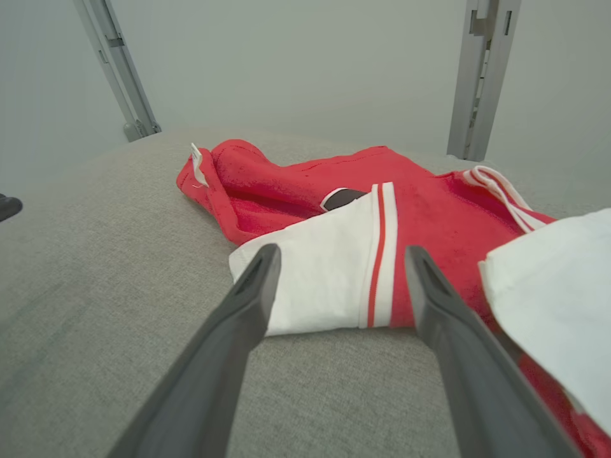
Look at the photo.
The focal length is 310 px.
Question: closer to camera: pixel (x=328, y=291) or pixel (x=456, y=88)?
Answer: Pixel (x=328, y=291)

Question: closer to camera: pixel (x=174, y=229) or the striped sleeve at pixel (x=319, y=279)?
Answer: The striped sleeve at pixel (x=319, y=279)

Question: closer to camera: pixel (x=595, y=230) or pixel (x=212, y=337)?
Answer: Pixel (x=212, y=337)

Question: closer to camera: pixel (x=84, y=56) or pixel (x=344, y=318)?
Answer: Pixel (x=344, y=318)

Question: What's the length of the vector from pixel (x=84, y=56) to the striped sleeve at pixel (x=319, y=279)?
Answer: About 109.6 centimeters

Question: How far do you reckon pixel (x=595, y=230) is from pixel (x=328, y=291)?
Answer: About 14.2 centimeters

Question: Please estimate how far pixel (x=212, y=337) lies from pixel (x=456, y=88).
Answer: About 65.5 centimeters

